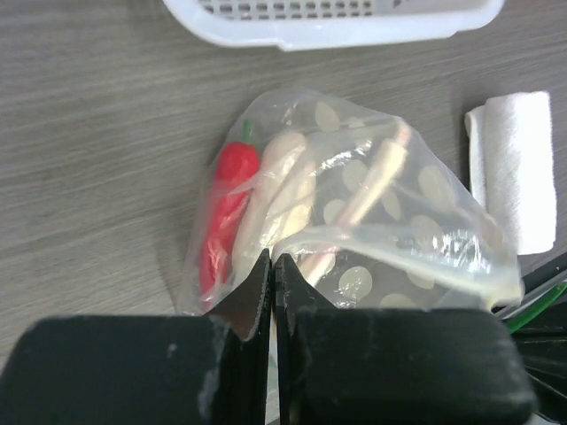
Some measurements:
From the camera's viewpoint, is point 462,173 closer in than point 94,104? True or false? False.
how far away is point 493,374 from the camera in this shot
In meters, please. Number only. 0.030
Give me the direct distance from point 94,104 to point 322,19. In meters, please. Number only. 0.172
